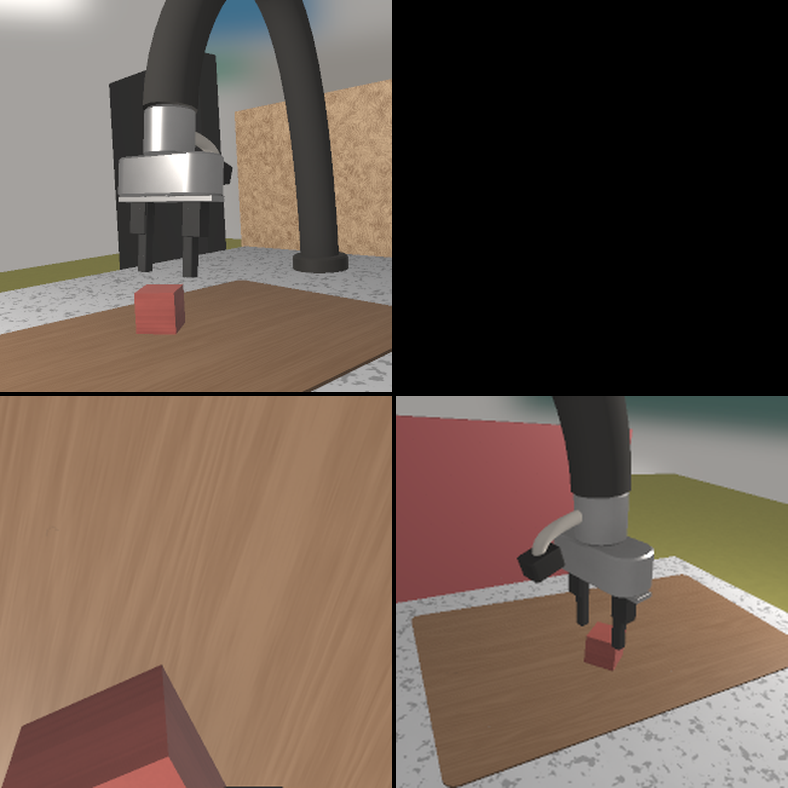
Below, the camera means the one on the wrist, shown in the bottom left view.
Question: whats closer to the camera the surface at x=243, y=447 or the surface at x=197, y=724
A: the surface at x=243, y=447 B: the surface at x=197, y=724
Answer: A

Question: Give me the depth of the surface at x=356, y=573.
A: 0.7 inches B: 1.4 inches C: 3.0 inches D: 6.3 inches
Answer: D

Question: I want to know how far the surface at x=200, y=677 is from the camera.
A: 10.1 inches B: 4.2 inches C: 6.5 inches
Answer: C

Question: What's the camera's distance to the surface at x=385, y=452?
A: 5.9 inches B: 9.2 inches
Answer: A

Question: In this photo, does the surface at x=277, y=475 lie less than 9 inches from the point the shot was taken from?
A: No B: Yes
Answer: B

